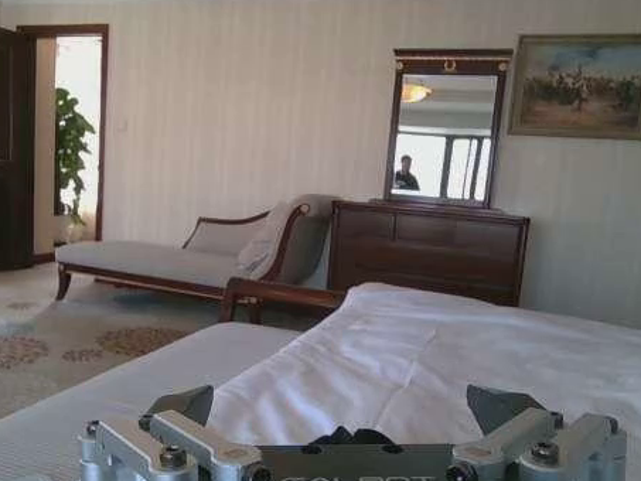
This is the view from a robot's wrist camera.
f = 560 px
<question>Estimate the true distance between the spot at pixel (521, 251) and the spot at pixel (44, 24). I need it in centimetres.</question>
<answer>roughly 411.5 centimetres</answer>
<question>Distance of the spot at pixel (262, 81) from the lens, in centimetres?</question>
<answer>Roughly 406.5 centimetres.</answer>
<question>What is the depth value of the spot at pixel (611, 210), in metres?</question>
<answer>About 3.430 metres.</answer>
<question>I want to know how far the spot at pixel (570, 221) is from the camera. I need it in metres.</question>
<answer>Somewhere near 3.502 metres.</answer>
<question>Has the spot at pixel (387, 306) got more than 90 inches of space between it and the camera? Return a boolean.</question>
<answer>false</answer>
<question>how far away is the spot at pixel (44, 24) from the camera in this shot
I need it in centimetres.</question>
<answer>The spot at pixel (44, 24) sits about 459.8 centimetres away.</answer>
